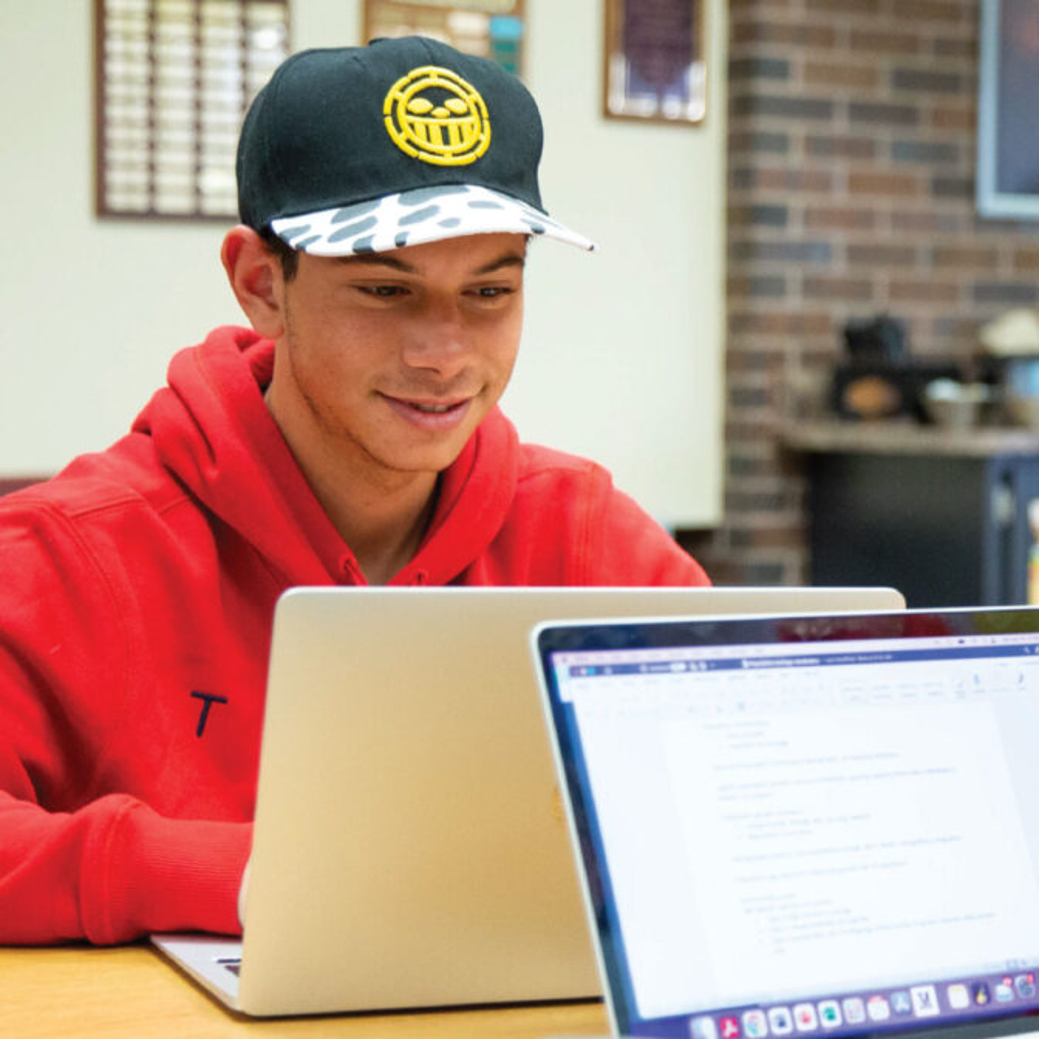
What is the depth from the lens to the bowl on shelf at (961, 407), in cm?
397.9
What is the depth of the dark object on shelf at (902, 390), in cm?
410.2
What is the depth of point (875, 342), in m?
4.102
